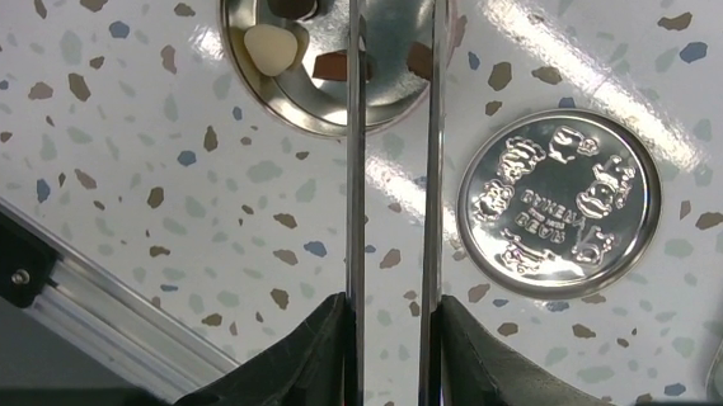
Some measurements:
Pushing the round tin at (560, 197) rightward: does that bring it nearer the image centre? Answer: no
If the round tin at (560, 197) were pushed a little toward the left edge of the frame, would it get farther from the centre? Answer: no
